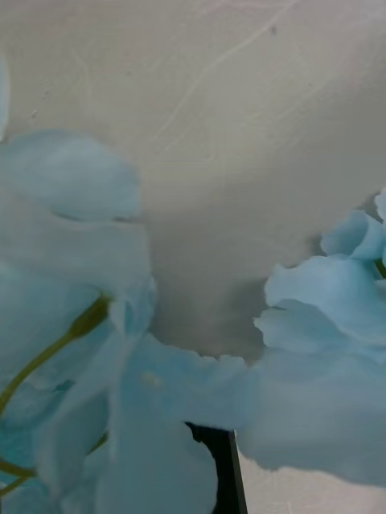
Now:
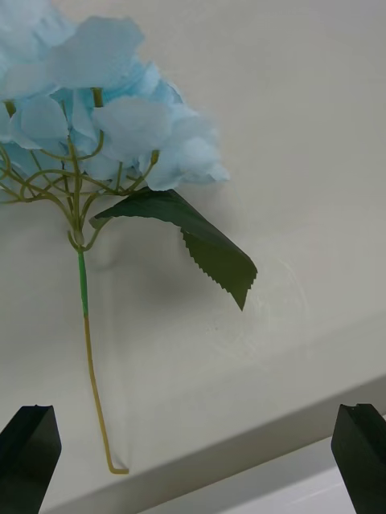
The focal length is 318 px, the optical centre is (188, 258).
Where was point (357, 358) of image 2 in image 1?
out of view
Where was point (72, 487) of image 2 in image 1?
out of view
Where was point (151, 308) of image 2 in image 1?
out of view
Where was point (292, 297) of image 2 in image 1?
out of view
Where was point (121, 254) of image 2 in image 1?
out of view
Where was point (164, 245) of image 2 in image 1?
out of view
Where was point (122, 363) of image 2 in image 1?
out of view
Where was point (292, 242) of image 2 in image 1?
out of view
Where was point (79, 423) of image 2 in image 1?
out of view
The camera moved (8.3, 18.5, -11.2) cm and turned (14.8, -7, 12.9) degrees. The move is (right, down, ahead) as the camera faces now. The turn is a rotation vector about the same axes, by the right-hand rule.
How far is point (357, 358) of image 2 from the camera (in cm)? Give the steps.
Match in image 1: out of view, so can't triangulate
Depth by eye ≈ 22.1 cm
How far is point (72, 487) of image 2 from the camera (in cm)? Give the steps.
Match in image 1: out of view, so can't triangulate
Depth by eye ≈ 22.9 cm
